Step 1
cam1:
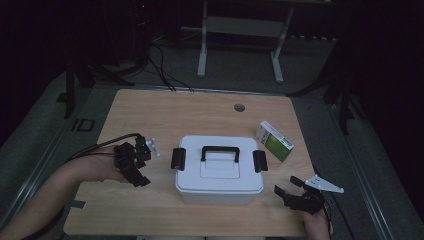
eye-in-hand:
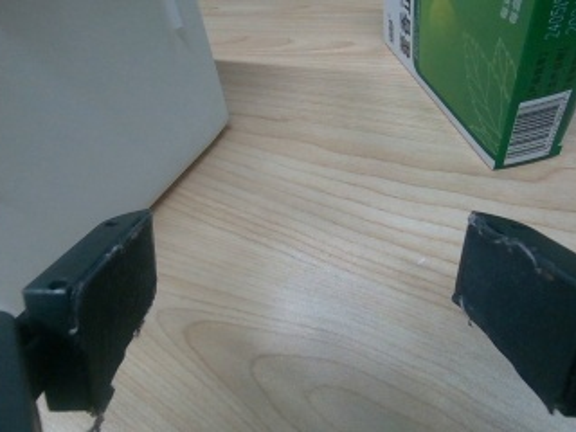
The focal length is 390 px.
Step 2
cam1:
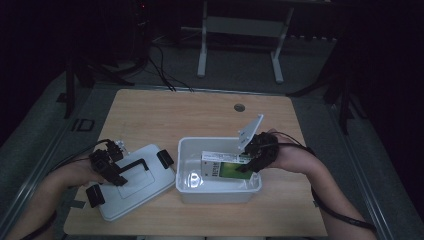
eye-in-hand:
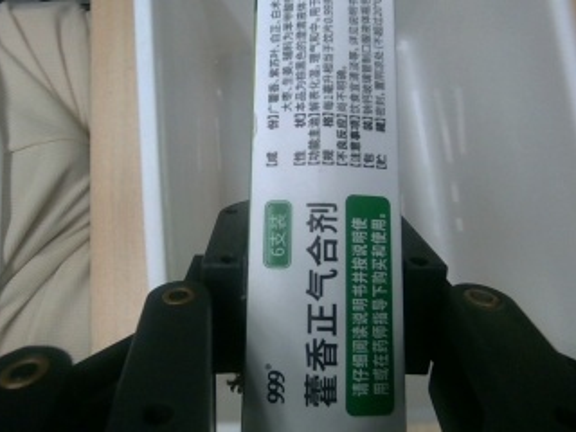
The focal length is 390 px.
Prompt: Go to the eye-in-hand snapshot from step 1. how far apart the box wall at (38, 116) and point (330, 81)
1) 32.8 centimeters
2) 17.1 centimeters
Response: 2

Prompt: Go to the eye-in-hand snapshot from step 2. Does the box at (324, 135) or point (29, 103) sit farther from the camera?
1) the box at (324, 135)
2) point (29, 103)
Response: 2

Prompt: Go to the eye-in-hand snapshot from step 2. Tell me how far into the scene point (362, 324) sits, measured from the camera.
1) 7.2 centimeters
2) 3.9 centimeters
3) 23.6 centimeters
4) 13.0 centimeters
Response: 1

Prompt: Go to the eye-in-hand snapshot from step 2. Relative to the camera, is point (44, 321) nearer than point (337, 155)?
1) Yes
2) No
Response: 2

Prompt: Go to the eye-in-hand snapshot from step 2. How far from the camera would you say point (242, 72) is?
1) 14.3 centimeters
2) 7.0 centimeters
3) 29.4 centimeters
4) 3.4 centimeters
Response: 3

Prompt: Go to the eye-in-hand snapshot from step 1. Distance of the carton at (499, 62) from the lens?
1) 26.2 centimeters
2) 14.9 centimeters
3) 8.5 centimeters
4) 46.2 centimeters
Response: 2

